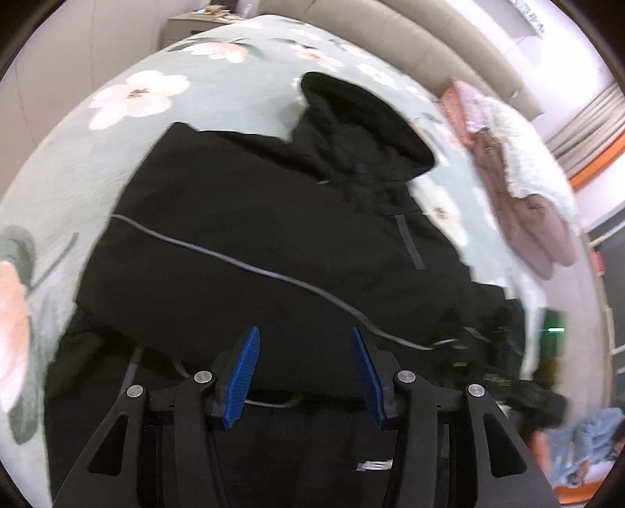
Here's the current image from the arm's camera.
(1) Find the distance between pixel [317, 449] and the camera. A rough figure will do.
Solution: 166 mm
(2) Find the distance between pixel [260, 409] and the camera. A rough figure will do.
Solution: 165 mm
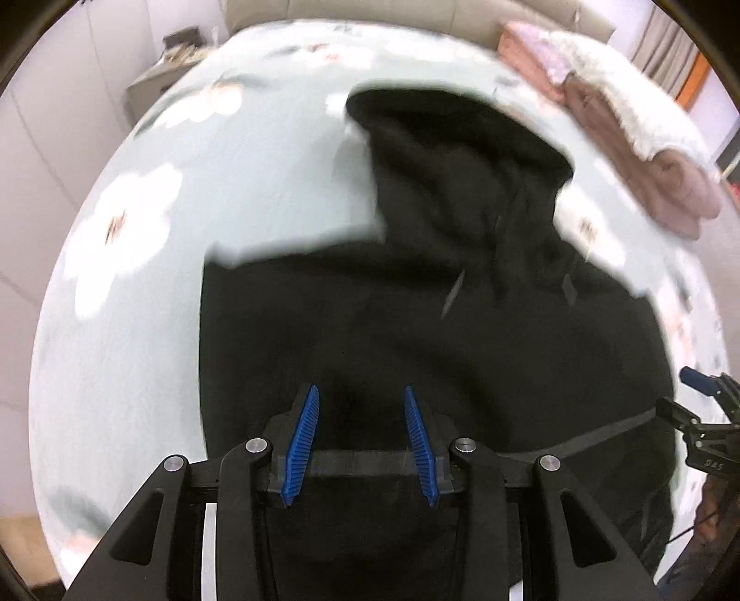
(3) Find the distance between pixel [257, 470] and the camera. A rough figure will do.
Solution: 67 mm
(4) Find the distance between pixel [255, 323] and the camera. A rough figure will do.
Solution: 181 mm
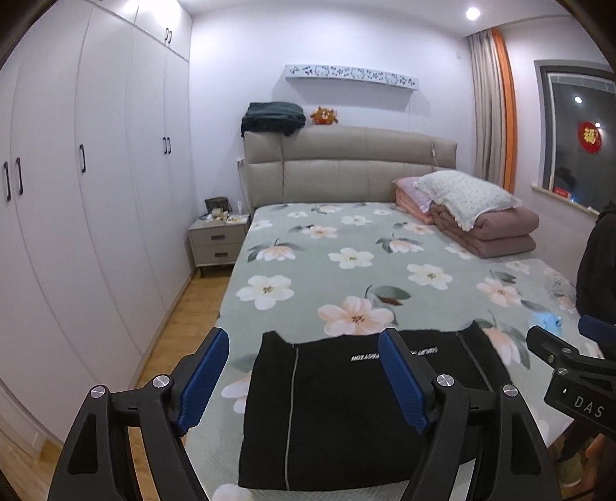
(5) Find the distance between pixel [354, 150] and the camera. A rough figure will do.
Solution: 1771 mm
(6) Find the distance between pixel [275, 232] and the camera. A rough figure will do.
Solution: 1277 mm
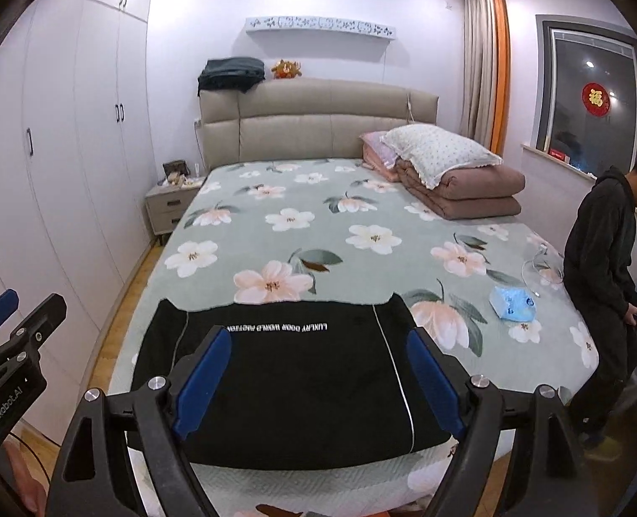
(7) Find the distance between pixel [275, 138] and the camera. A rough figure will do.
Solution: 1663 mm
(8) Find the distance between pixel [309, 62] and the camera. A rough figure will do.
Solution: 1547 mm
